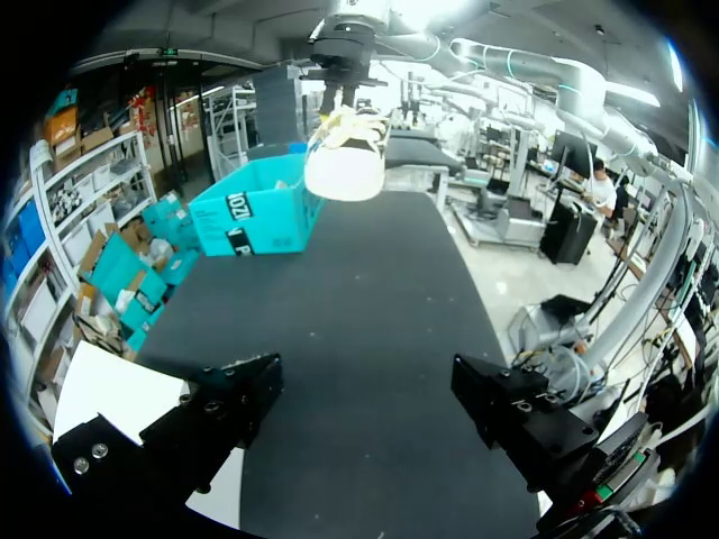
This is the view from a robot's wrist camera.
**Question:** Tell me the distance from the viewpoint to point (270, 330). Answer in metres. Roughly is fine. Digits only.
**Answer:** 0.37

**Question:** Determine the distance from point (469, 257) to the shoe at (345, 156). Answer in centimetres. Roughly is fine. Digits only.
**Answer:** 174

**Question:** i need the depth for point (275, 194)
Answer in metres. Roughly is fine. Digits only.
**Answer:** 0.44

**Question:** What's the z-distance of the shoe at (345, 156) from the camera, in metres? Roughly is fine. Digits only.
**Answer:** 0.22

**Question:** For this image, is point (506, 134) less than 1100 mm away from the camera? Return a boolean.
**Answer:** False

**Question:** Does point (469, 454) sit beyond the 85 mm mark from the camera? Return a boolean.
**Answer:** True

